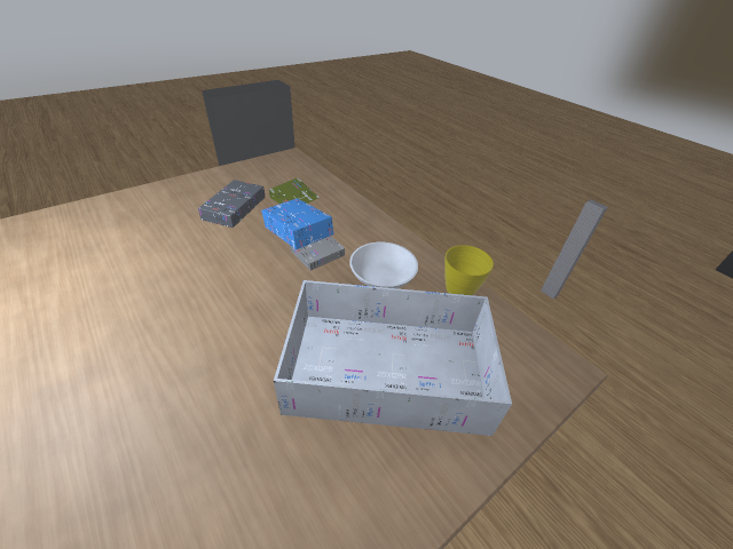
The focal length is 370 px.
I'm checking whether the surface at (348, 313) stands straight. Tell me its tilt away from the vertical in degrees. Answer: 1°
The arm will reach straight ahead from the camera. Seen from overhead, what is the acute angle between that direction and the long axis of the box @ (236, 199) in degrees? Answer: 15°
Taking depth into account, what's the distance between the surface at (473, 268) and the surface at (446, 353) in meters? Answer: 0.16 metres
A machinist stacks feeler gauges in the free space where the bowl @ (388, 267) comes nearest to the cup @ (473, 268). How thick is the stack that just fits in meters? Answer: 0.04 metres
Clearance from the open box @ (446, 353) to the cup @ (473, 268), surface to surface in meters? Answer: 0.05 metres
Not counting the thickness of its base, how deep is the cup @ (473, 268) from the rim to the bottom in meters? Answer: 0.06 metres
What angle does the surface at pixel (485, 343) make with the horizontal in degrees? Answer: 90°
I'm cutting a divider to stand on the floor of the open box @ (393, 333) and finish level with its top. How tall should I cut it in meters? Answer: 0.07 metres
